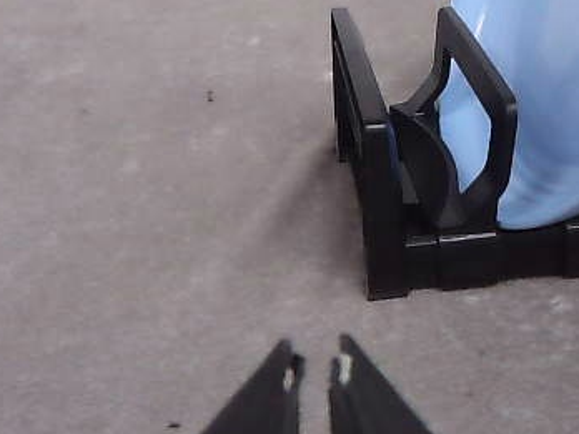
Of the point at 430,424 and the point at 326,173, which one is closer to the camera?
the point at 430,424

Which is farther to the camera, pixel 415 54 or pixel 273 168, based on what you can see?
pixel 415 54

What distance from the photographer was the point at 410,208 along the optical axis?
32.3cm

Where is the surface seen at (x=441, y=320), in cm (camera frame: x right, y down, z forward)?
(5.8, 3.9, 28.9)

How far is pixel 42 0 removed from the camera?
0.632 meters

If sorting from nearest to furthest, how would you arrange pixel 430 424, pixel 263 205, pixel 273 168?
pixel 430 424, pixel 263 205, pixel 273 168

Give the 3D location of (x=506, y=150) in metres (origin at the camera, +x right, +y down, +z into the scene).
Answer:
(0.081, -0.025, 0.278)

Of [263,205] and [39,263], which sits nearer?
[39,263]

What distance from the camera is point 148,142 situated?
0.421 m

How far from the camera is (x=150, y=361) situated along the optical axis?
285 mm

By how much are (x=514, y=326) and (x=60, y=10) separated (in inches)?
18.48

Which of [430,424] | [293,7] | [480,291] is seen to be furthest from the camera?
[293,7]

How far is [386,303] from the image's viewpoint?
29.9 cm

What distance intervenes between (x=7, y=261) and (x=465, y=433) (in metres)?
0.211

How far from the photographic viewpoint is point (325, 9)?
0.566 metres

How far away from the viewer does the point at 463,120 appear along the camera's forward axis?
0.359 metres

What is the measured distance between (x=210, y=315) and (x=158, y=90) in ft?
0.702

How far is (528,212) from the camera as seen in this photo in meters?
0.288

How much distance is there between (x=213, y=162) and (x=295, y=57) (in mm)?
135

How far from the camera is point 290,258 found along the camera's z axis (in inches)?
12.85

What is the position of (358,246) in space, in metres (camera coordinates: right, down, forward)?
(0.030, 0.013, 0.329)

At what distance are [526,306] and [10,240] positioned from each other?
9.06 inches

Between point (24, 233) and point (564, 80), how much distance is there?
10.01 inches
